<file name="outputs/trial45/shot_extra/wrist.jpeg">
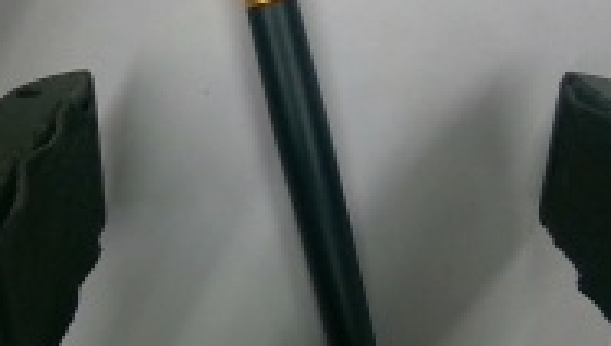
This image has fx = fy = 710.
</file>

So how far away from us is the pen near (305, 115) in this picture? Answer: Around 102 millimeters
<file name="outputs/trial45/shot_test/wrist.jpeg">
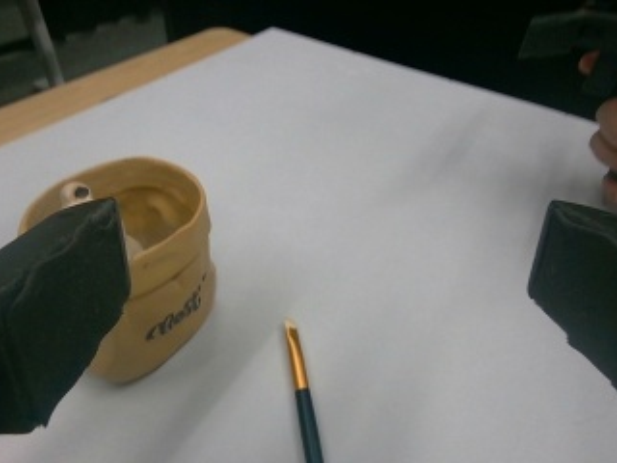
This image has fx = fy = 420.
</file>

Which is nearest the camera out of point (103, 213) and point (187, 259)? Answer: Point (103, 213)
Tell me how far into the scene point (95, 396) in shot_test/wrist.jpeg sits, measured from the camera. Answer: Around 195 millimeters
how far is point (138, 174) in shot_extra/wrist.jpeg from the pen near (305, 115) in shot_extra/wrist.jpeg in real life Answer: Around 27 millimeters
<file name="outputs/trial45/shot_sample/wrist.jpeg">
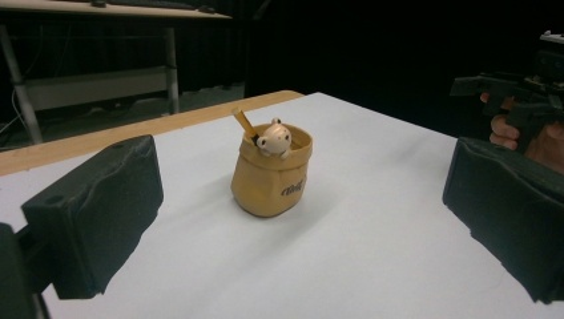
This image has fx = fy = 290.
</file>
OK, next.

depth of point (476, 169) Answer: Around 77 millimeters
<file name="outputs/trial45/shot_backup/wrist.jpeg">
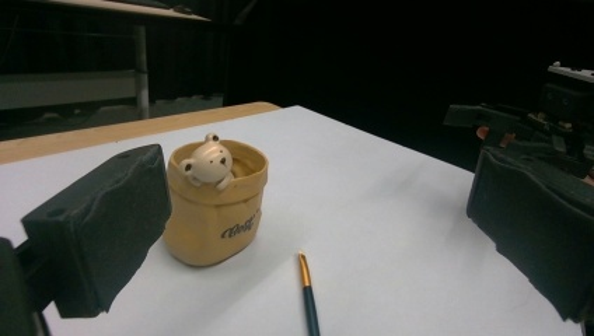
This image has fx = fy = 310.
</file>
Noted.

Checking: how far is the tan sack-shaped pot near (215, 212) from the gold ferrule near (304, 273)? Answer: Around 88 millimeters
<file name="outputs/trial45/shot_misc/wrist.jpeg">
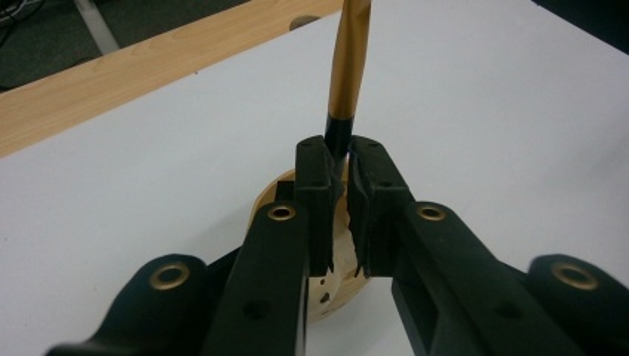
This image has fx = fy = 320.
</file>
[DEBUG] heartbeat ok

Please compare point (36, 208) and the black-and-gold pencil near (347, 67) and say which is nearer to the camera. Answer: The black-and-gold pencil near (347, 67)
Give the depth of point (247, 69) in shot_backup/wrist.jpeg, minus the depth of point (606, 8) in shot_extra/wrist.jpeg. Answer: 1182 millimeters
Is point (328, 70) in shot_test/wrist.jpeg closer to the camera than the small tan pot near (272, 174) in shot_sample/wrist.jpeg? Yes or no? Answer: No
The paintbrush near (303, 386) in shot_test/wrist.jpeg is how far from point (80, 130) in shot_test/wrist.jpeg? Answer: Around 295 millimeters
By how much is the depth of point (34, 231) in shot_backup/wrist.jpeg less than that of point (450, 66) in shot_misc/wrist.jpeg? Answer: 287 millimeters
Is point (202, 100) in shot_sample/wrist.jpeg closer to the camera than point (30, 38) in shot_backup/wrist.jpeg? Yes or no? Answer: No
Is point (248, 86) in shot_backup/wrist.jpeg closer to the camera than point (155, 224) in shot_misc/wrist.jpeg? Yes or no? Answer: No
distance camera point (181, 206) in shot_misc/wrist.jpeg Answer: Around 241 millimeters
